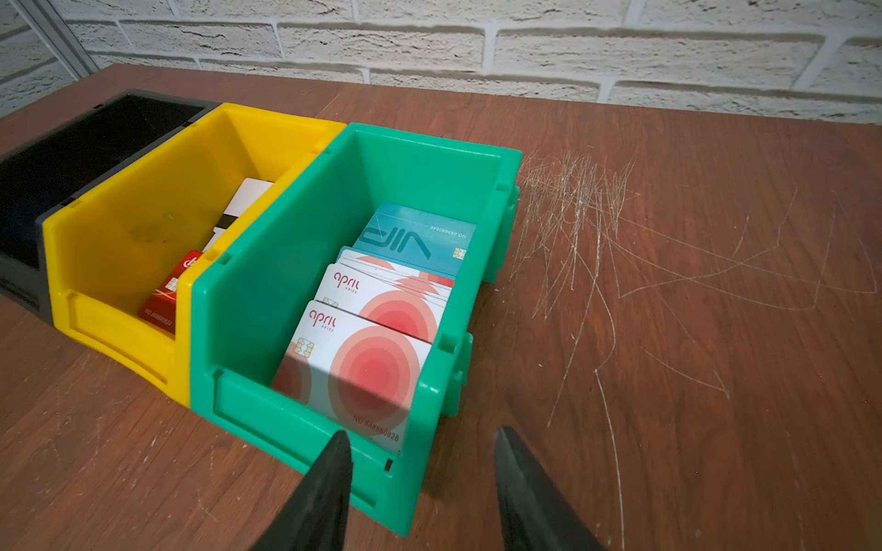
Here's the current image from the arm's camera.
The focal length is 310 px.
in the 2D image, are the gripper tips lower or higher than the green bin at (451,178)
Lower.
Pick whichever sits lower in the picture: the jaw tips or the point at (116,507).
The point at (116,507).
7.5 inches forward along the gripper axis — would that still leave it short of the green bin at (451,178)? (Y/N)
N.
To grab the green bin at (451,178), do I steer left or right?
Right.
